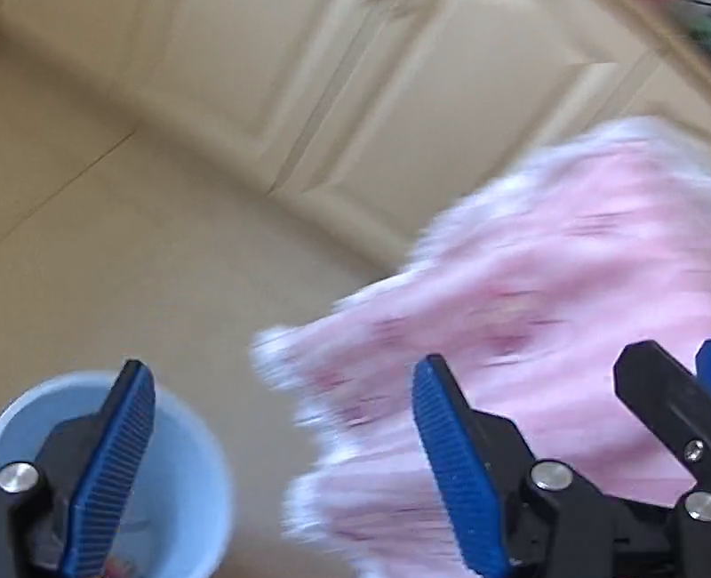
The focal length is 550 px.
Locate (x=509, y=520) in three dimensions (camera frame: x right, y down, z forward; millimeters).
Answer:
(24, 36, 77)

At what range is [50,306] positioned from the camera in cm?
78.8

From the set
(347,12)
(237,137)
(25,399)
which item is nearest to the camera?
(25,399)

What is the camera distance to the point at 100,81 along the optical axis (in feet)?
3.364

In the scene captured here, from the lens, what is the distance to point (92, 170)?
3.272 ft

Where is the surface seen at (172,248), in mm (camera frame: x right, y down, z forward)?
(-343, -74, 992)

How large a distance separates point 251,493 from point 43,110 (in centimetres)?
90.7

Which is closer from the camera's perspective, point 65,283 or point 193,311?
point 65,283

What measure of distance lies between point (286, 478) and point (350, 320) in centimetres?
56.1

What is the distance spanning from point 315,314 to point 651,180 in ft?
2.775

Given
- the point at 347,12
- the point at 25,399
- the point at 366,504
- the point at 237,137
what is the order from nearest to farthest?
the point at 366,504 < the point at 25,399 < the point at 347,12 < the point at 237,137

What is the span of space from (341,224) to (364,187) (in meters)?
0.108

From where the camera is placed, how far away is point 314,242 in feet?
3.822

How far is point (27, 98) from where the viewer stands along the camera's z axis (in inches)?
39.74

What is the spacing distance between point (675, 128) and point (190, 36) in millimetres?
894

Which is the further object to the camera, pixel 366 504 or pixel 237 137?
pixel 237 137

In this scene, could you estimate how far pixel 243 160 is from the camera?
106.6cm

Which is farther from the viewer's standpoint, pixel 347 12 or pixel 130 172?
pixel 130 172

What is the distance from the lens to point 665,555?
0.070m

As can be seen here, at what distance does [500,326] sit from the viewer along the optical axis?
0.306m

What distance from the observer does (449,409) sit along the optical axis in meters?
0.104

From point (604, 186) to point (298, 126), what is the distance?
0.783 m

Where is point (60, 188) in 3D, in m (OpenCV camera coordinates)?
(-0.562, -0.186, 0.928)
